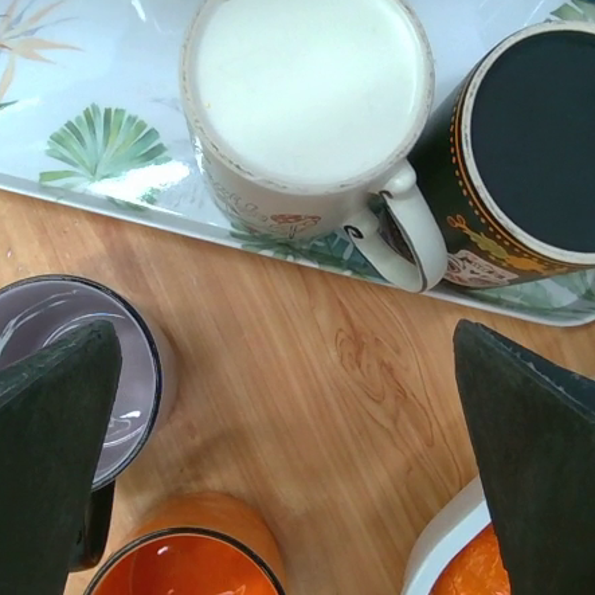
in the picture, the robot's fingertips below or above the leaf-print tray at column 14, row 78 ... Below.
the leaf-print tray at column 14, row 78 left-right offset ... Left: 155 millimeters.
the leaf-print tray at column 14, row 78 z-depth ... 330 millimeters.
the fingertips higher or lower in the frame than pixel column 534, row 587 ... Higher.
